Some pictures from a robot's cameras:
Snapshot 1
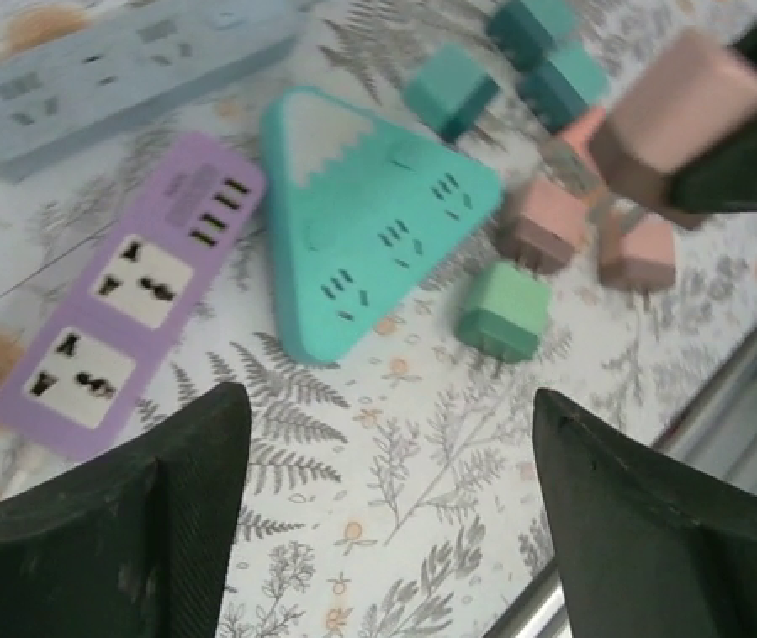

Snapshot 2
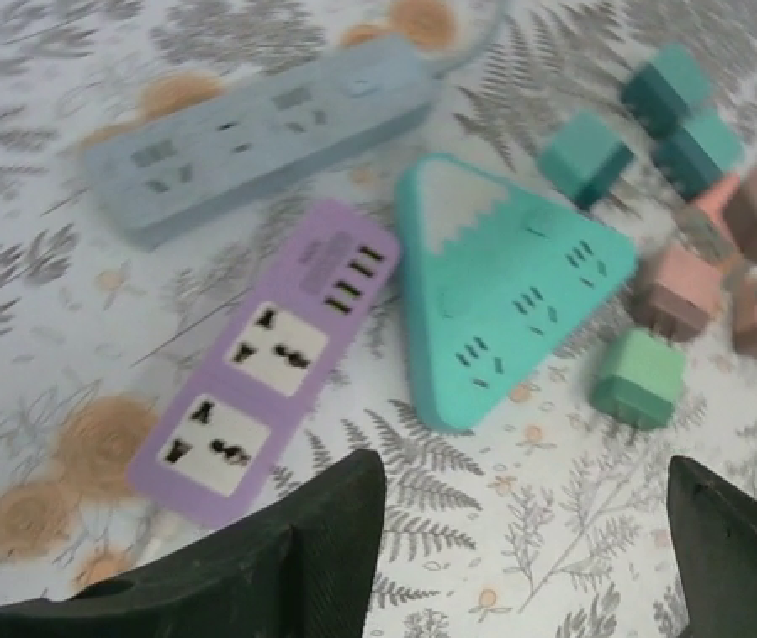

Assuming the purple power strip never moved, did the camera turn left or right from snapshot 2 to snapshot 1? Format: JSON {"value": "right"}
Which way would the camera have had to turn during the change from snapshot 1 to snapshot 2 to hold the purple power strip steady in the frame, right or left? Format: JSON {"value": "right"}
